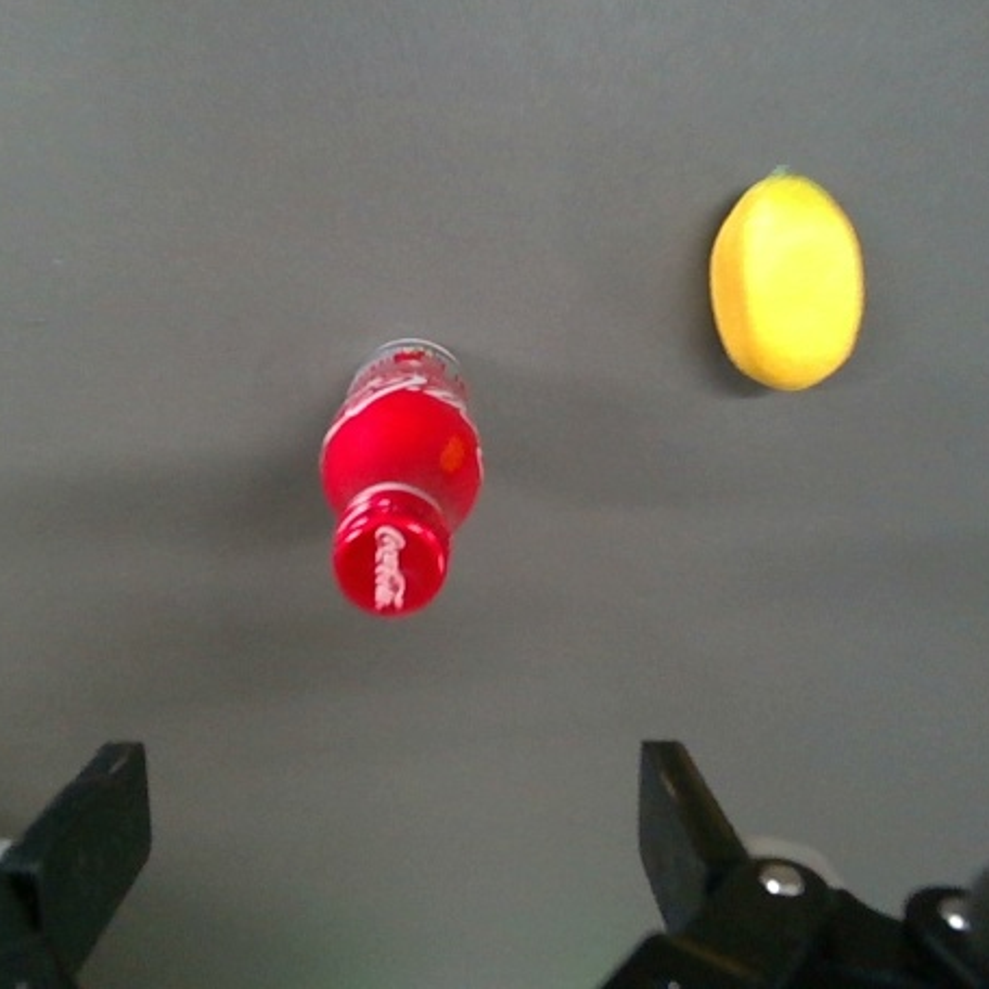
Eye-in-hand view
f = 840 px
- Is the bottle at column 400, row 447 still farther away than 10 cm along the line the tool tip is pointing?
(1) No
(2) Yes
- (1) No
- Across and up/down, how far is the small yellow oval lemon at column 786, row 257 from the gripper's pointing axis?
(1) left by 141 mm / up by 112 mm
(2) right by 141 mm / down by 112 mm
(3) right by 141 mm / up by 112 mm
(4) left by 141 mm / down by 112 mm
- (3) right by 141 mm / up by 112 mm
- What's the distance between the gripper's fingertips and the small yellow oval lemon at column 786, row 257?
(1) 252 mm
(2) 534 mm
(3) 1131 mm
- (1) 252 mm
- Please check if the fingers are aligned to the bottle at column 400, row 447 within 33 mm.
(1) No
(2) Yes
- (1) No
